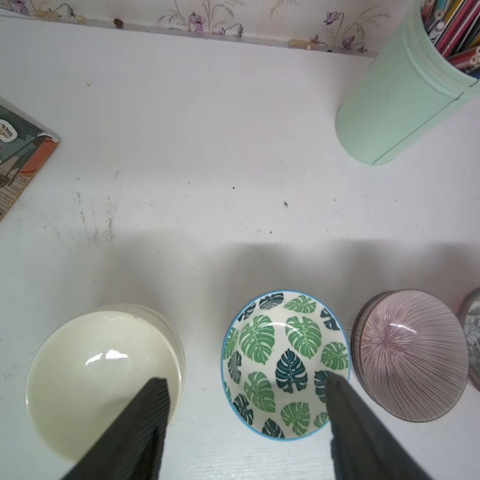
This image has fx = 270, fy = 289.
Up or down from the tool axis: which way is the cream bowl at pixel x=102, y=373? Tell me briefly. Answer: It's down.
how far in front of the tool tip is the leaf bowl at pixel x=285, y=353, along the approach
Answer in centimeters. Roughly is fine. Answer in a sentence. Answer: Along where the gripper points, the separation between its tips and the leaf bowl at pixel x=285, y=353 is 14 cm.
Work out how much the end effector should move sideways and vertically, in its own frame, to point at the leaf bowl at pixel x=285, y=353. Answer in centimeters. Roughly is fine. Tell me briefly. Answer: Shift 4 cm to the right and 15 cm down.
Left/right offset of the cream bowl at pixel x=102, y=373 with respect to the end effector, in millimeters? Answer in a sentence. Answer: Laterally, the cream bowl at pixel x=102, y=373 lies away from the gripper tips by 132 mm to the left.
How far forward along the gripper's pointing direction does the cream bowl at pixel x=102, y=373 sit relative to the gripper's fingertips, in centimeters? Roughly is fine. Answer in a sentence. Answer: The cream bowl at pixel x=102, y=373 lies ahead of the gripper tips, along the gripper axis, by 10 cm.
